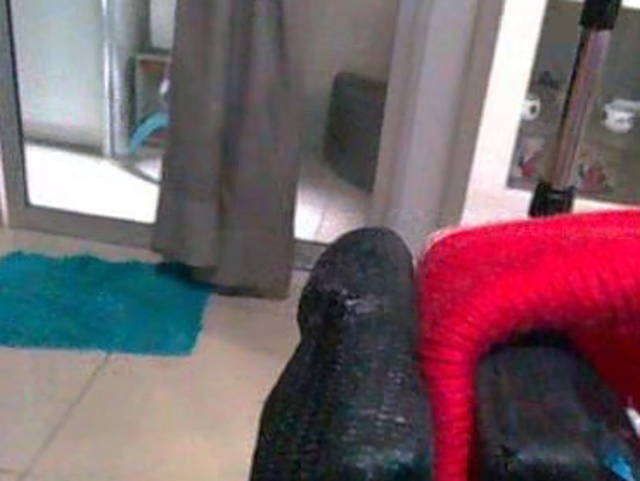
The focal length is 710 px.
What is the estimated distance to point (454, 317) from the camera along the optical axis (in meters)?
0.064

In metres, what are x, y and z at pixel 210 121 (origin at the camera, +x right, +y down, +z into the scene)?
(-0.201, -0.222, 1.334)

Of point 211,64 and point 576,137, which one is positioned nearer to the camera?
point 576,137

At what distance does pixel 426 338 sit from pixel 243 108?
4.245 feet

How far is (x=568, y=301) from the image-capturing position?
2.46 inches

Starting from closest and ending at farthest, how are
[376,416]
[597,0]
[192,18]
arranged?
[376,416] < [597,0] < [192,18]

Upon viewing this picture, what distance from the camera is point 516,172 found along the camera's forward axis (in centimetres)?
115.1

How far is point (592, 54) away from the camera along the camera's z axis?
1.542 ft

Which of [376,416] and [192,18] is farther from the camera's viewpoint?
[192,18]

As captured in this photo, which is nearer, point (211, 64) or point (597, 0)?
point (597, 0)

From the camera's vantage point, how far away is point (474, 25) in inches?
50.19

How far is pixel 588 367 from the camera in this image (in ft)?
0.206

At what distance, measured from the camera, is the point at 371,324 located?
0.065 metres

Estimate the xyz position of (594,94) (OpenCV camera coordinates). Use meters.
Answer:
(0.196, -0.104, 0.489)

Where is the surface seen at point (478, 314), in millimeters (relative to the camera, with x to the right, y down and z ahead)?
(14, 7, 63)

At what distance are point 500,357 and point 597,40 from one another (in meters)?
0.460

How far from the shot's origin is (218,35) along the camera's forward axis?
1.257m

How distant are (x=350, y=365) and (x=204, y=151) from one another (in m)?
1.334

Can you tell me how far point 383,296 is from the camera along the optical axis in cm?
6.8

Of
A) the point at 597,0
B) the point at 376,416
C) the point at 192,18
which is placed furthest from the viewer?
the point at 192,18
